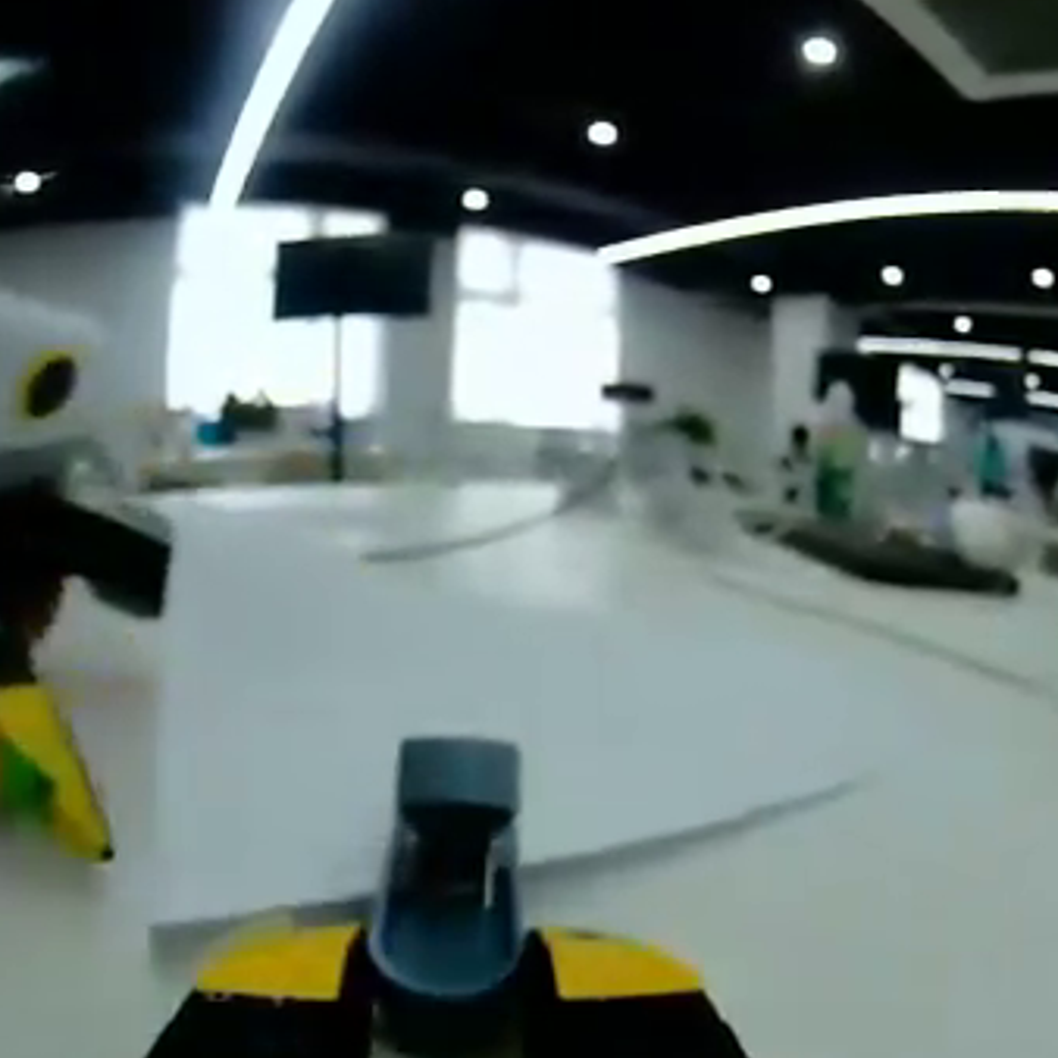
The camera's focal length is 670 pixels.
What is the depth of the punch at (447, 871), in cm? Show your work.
True span ≈ 2.5 cm
Edges: (386, 871), (514, 871)
Span in the image = 514 − 386 = 128 px
Depth = focal length × true span ÷ span in the image = 670 × 2.5 ÷ 128 = 13.1 cm
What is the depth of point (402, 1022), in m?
0.105
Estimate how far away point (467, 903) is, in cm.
11.9
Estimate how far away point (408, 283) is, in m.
2.109
